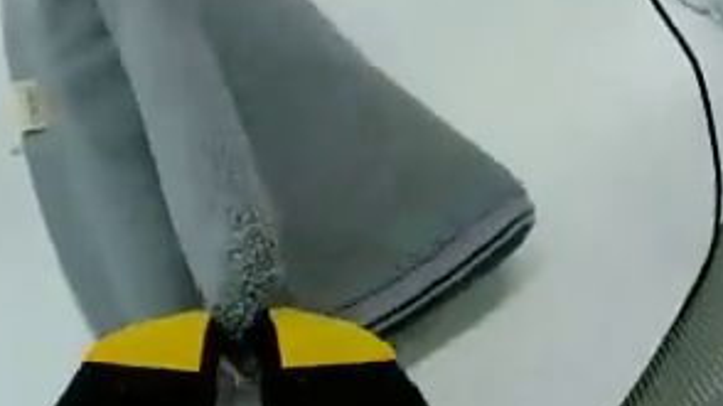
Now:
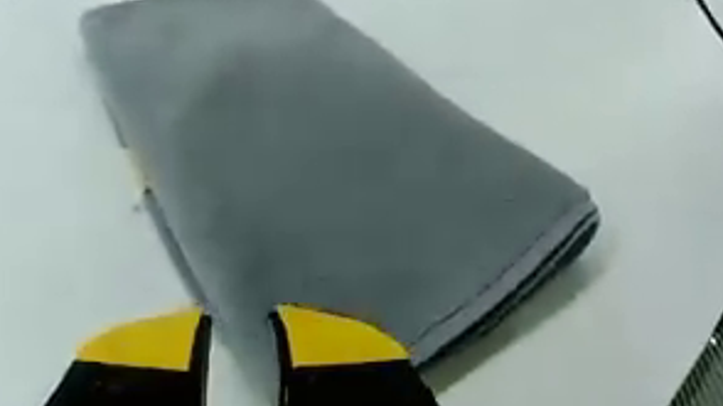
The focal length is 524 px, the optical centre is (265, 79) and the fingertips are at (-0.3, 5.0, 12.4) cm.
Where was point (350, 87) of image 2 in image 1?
[276, 41]
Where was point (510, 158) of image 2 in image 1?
[443, 140]
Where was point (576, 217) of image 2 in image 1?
[511, 213]
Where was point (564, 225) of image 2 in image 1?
[497, 219]
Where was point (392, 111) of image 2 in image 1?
[318, 72]
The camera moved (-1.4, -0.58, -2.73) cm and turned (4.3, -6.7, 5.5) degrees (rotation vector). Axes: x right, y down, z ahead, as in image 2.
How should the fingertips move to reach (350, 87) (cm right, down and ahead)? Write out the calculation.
Match in image 1: (276, 41)
Lens distortion: too large to triangulate
Depth by eye ≈ 33.3 cm
Right of the camera = (x − centre x) × depth / focal length = (350 − 265) × 33.3 / 524 = 5.4 cm
Down from the camera = (y − centre y) × depth / focal length = (87 − 79) × 33.3 / 524 = 0.5 cm
Offset = (right, down, depth) − fingertips = (5.4, 0.5, 33.3) − (-0.3, 5.0, 12.4) = (5.7, -4.5, 20.9) cm
Between the fingers? no
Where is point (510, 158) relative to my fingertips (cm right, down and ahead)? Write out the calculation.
Match in image 1: (443, 140)
Lens distortion: too large to triangulate
Depth by eye ≈ 24.8 cm
Right of the camera ≈ 12.7 cm
Down from the camera ≈ 4.1 cm
Offset = (right, down, depth) − fingertips = (12.7, 4.1, 24.8) − (-0.3, 5.0, 12.4) = (13.0, -0.9, 12.4) cm
Between the fingers? no
